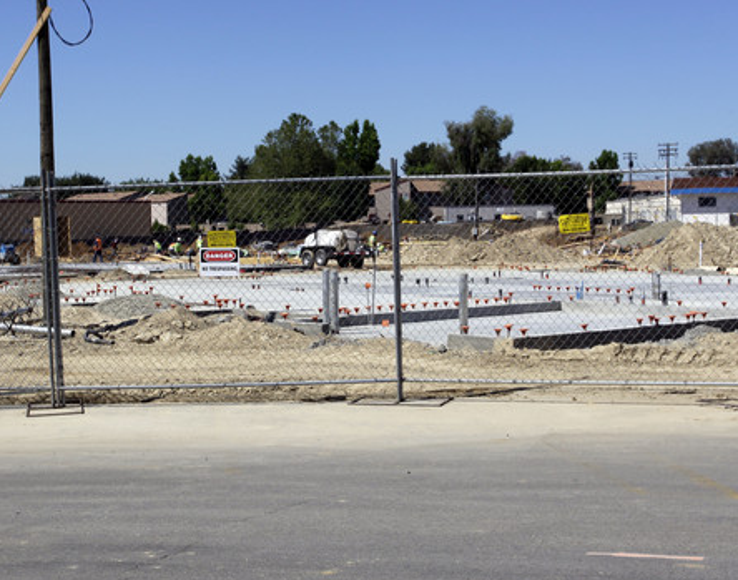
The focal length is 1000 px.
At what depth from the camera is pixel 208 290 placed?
110ft

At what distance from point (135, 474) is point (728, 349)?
10636mm

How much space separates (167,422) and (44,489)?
246cm

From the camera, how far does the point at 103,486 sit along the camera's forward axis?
24.3 ft

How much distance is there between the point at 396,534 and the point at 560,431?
322cm

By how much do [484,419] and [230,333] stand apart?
8.46 m

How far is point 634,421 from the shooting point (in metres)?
9.16

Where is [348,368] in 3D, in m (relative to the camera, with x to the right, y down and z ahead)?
(-0.27, 1.04, 13.27)

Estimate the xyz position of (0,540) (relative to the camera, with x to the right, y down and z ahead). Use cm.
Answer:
(-221, 151, 611)

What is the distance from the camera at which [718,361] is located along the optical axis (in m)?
14.5

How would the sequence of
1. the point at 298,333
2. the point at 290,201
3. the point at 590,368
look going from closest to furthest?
the point at 590,368, the point at 298,333, the point at 290,201

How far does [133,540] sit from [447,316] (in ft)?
51.8

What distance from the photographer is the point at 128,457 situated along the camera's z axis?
8.32 meters

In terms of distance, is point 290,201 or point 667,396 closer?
point 667,396

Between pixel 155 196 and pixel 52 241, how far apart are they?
4560 cm

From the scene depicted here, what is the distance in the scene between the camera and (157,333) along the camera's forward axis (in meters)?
17.6

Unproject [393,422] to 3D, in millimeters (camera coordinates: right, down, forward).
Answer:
(228, 1250, 9401)

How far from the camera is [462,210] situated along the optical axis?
77.5 m

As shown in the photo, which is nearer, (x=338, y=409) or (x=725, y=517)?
(x=725, y=517)

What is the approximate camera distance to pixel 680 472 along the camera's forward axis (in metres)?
7.25

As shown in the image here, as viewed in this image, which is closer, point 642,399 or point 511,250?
point 642,399

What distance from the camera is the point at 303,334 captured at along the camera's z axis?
17548 mm

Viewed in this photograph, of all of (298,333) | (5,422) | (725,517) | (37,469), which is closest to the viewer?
(725,517)
